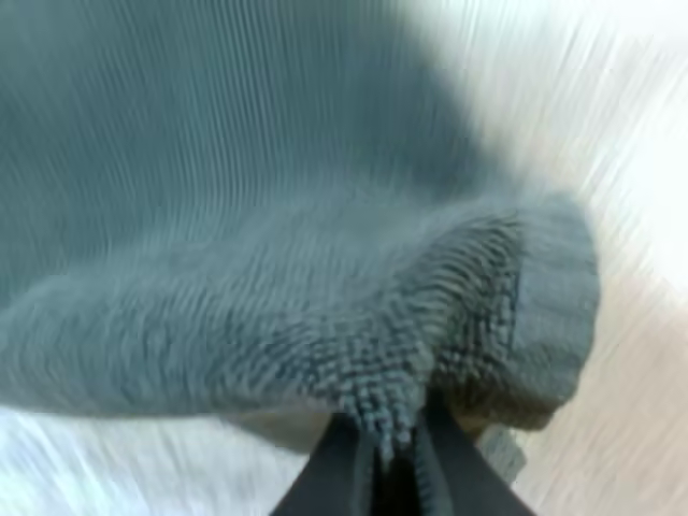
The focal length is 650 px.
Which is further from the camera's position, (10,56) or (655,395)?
(655,395)

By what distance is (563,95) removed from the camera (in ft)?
0.729

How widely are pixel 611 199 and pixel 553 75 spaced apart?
4.6 cm

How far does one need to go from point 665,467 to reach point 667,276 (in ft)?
0.218

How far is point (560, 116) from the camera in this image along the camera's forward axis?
0.732 feet

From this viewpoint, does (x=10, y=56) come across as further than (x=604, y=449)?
No

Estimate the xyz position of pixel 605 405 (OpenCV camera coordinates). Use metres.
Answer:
(0.088, 0.048, 0.230)

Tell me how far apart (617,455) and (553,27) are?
14.8 centimetres

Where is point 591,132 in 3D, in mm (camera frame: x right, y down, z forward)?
(81, -46, 224)

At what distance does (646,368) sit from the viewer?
0.754 feet

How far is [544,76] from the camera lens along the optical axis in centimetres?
22.2

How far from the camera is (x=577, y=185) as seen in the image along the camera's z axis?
0.737ft

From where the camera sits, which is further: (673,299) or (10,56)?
(673,299)

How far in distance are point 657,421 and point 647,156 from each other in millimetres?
92

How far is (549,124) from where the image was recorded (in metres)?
0.223

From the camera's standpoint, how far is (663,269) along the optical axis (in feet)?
0.748

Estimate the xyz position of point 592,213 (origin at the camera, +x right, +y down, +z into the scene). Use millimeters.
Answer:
(82, -19, 225)

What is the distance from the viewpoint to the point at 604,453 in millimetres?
230

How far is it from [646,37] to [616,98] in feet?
0.072

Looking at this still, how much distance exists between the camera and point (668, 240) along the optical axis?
0.227m

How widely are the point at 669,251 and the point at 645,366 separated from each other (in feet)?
0.134
